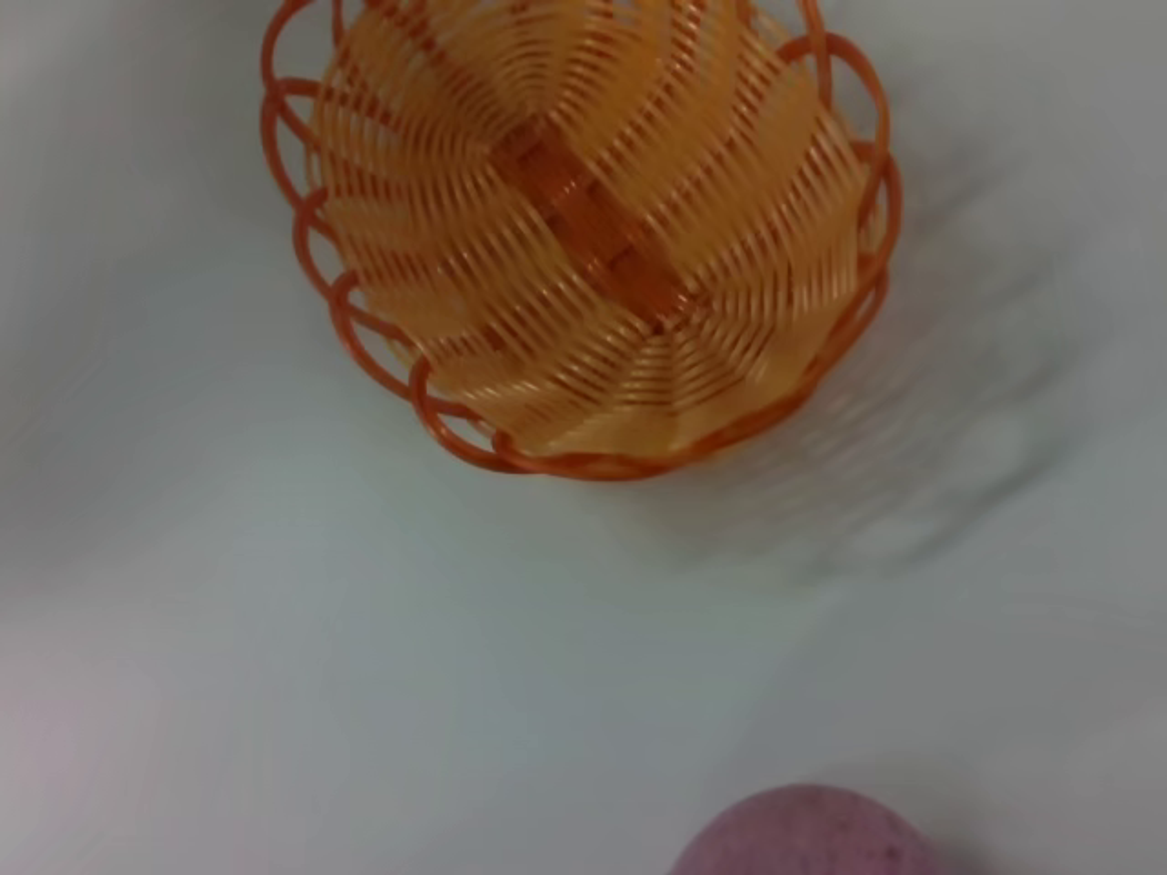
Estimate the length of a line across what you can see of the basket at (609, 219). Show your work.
Real span ≈ 16.5 cm
Edges: (294, 240), (894, 240)
Span in pixels = 894 - 294 = 600 px
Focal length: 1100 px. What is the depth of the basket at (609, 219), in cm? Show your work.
Depth = focal length * real span / span in pixels = 1100 * 16.5 / 600 = 30.2 cm
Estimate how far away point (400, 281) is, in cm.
28.6
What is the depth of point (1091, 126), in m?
0.256
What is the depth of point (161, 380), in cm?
31.5
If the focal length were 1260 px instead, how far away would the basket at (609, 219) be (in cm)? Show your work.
Depth = focal length * real span / span in pixels = 1260 * 16.5 / 600 = 34.6 cm
